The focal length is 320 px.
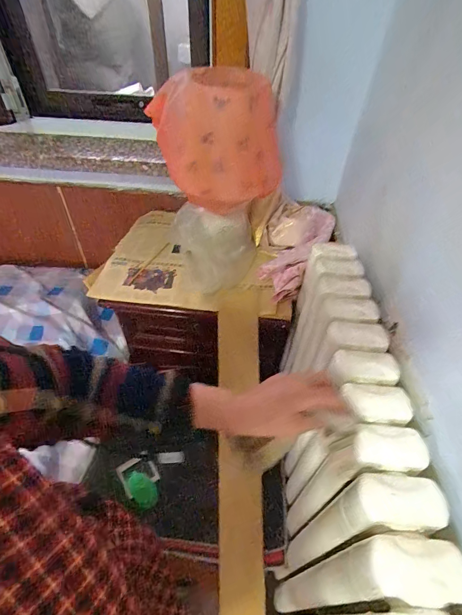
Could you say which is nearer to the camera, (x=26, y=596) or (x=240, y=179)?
(x=26, y=596)

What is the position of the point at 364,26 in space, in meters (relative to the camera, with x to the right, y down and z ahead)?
(0.328, -0.692, 0.795)

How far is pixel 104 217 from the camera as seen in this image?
122.1 centimetres

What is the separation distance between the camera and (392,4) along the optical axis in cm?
76.3

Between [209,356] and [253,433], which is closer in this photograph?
[253,433]

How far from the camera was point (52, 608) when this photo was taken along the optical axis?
7.12 inches

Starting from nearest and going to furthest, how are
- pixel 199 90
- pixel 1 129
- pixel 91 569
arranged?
pixel 91 569
pixel 199 90
pixel 1 129

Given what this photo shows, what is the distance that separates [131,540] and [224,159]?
682mm

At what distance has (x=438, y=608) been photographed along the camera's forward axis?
301 millimetres

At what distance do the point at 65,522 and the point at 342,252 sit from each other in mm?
650

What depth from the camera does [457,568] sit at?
31.0 centimetres

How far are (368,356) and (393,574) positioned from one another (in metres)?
0.264

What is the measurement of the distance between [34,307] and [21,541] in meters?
0.975

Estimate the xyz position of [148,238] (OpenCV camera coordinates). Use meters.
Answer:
(-0.252, -0.213, 0.992)

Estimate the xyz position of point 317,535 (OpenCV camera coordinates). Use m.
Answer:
(0.138, 0.364, 0.515)

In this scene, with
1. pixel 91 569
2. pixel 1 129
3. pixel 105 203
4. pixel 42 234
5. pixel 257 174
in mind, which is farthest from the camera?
pixel 42 234

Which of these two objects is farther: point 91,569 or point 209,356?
point 209,356

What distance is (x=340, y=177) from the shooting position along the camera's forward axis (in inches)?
39.80

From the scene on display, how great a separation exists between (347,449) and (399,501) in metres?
0.071

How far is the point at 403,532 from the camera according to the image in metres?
0.342

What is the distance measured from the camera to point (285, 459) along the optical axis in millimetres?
763

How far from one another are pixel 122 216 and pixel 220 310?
2.195 feet

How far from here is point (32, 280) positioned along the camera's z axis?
1.124m
